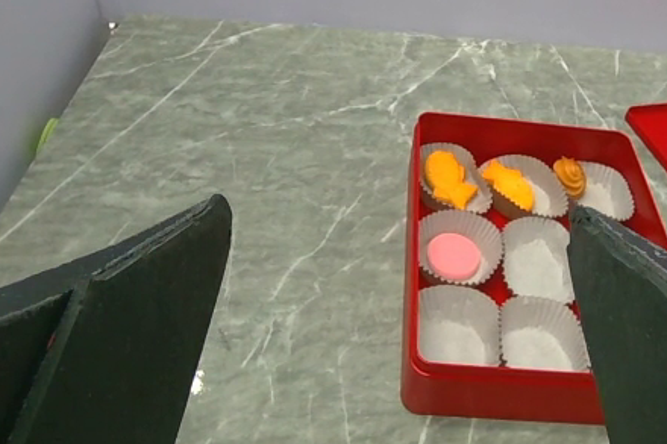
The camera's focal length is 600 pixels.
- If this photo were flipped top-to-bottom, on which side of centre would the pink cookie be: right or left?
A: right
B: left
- A
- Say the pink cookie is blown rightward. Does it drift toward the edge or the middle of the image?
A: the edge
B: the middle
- A
